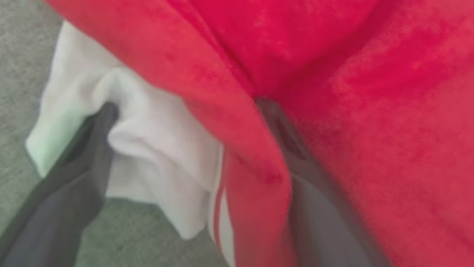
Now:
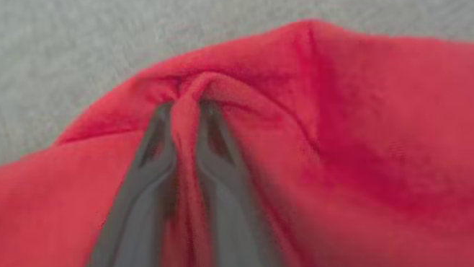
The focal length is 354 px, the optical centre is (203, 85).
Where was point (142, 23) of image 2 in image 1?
out of view
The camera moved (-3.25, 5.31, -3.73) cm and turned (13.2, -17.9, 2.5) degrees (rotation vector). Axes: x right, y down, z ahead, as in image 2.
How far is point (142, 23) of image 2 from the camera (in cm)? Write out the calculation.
Match in image 1: out of view, so can't triangulate
Depth ~ 13.7 cm
